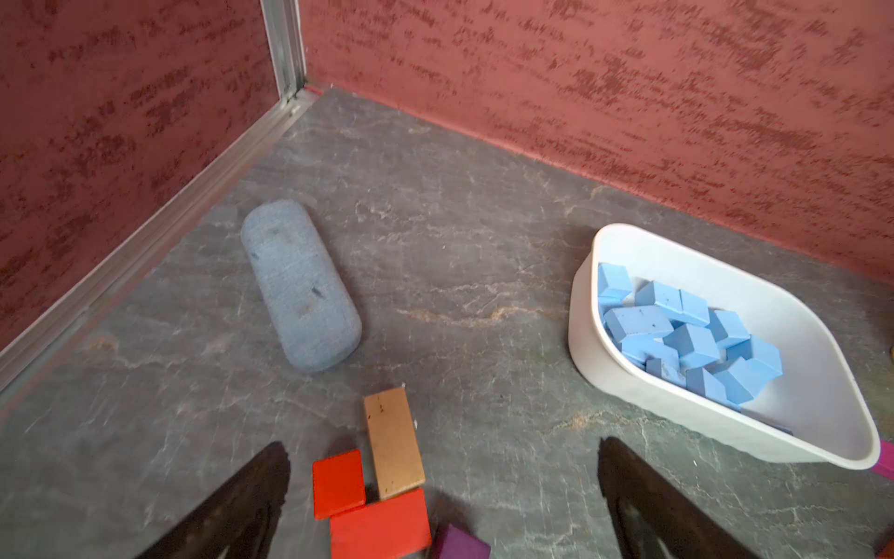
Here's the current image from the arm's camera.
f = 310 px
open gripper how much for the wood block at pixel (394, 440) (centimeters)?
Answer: 3.0 cm
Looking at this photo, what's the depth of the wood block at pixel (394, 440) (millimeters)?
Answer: 208 mm
